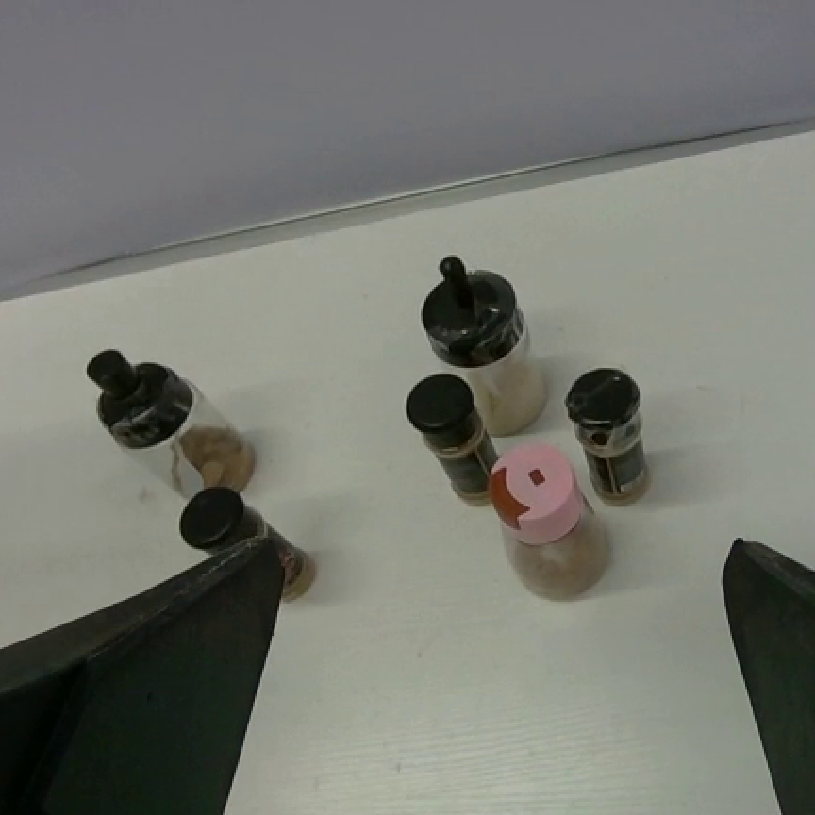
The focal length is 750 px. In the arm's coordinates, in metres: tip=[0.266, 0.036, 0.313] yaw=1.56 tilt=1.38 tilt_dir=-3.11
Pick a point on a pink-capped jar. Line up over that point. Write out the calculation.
Pink-capped jar: at (548, 519)
Going straight down, the gripper lands at: (623, 761)
Error right in the image ~ -0.023 m
Error up in the image ~ 0.106 m
Image right, in the arm's axes = (cos(yaw), sin(yaw)) = (cos(1.56), sin(1.56)) = (0.011, 1.000)
Image up, in the arm's axes = (-sin(yaw), cos(yaw)) = (-1.000, 0.011)
Move = error right * image right + error up * image up = -0.023 * (0.011, 1.000) + 0.106 * (-1.000, 0.011) = (-0.106, -0.022) m
Goal = tip + move = (0.266, 0.036) + (-0.106, -0.022) = (0.160, 0.014) m
Length of the move = sqrt((-0.106)**2 + (-0.022)**2) = 0.108 m
Lined up before moving (within 0.02 m)? 0.108 >= 0.02, so no
